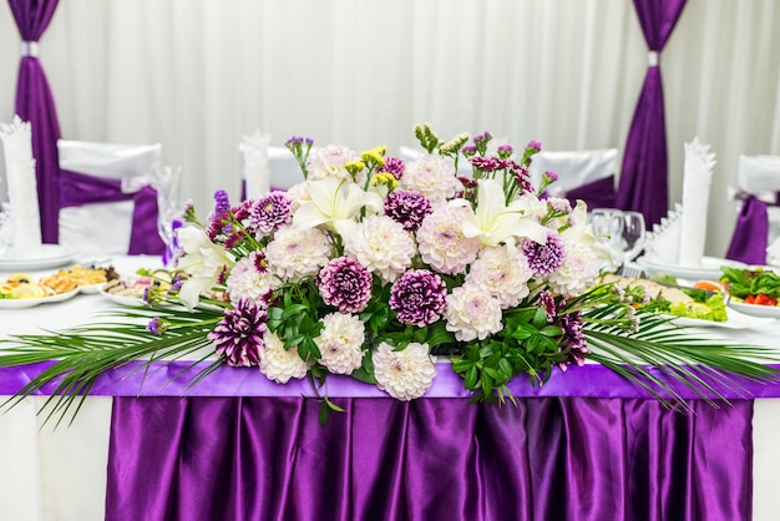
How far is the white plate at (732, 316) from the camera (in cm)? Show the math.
Opposite edges: (676, 317), (772, 323)
True size ≈ 16.8 cm
Size in pixels = sqrt((772 - 676)^2 + (323 - 317)^2) = 96 px
Focal length ≈ 730 px
Distance from the camera = focal length * true size / size in pixels = 730 * 16.8 / 96 = 127.8 cm
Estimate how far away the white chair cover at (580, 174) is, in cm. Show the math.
Opposite edges: (530, 172), (617, 170)
True size ≈ 35.8 cm
Size in pixels = sqrt((617 - 530)^2 + (172 - 170)^2) = 87 px
Distance from the camera = focal length * true size / size in pixels = 730 * 35.8 / 87 = 300.4 cm
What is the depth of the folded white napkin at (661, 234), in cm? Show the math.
Opposite edges: (677, 203), (671, 263)
True size ≈ 16.3 cm
Size in pixels = sqrt((677 - 671)^2 + (263 - 203)^2) = 60 px
Distance from the camera = focal length * true size / size in pixels = 730 * 16.3 / 60 = 198.3 cm
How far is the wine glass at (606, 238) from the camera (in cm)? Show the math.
Opposite edges: (603, 208), (613, 269)
True size ≈ 14.4 cm
Size in pixels = sqrt((613 - 603)^2 + (269 - 208)^2) = 62 px
Distance from the camera = focal length * true size / size in pixels = 730 * 14.4 / 62 = 169.5 cm
